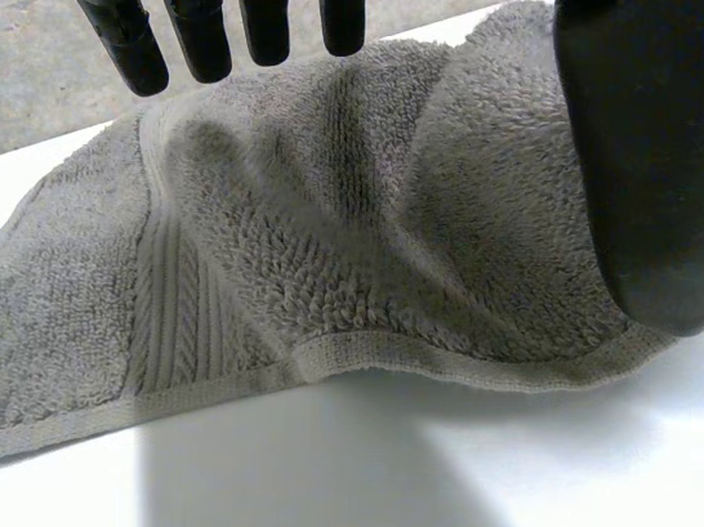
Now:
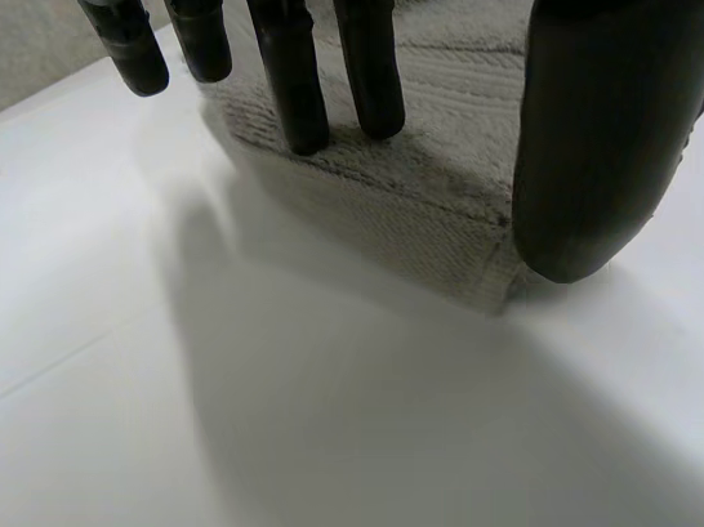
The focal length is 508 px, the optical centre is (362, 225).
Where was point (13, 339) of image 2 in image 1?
out of view
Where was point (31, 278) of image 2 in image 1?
out of view
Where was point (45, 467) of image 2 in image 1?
out of view
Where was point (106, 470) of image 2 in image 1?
out of view
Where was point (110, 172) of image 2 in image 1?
out of view
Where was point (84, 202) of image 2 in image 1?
out of view
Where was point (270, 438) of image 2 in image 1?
out of view
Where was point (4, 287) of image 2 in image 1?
out of view
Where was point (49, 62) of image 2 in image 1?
out of view
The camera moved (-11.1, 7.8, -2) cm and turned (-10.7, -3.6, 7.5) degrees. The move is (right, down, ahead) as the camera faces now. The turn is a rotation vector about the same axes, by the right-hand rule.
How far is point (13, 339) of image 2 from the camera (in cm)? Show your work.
Match in image 1: out of view, so can't triangulate
Depth by eye ≈ 17.3 cm
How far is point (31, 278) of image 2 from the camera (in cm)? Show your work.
Match in image 1: out of view, so can't triangulate
Depth by eye ≈ 19.7 cm
